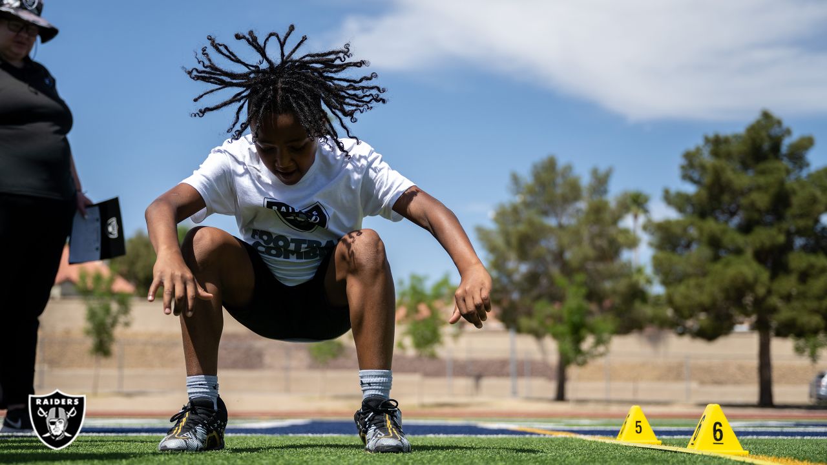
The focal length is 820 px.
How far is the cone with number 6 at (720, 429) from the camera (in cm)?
334.0
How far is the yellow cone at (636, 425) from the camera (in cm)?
408.6
